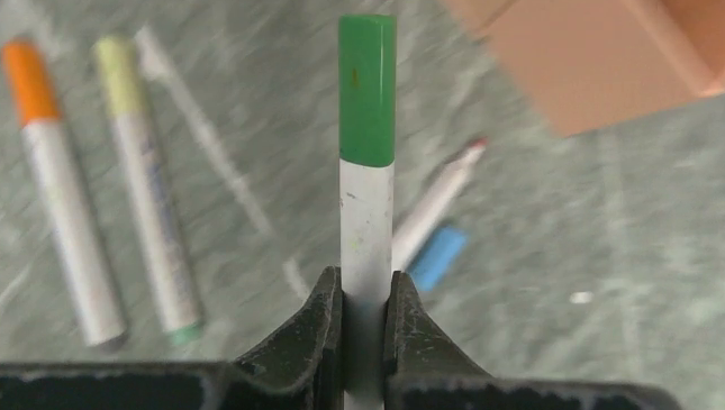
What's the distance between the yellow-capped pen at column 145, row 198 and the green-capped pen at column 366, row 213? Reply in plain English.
Best guess: 12.2cm.
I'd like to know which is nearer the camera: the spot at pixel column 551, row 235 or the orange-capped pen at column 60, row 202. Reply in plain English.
Closer: the orange-capped pen at column 60, row 202
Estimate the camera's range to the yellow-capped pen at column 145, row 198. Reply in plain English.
It's 19.5cm away.
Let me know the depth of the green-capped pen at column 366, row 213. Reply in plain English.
The camera is 10.8cm from the green-capped pen at column 366, row 213.
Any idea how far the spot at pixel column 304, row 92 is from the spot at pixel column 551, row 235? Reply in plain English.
They're about 13.8cm apart.
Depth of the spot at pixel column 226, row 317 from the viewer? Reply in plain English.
It's 20.8cm away.
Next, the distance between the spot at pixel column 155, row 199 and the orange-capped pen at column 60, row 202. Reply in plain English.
Close to 3.3cm.
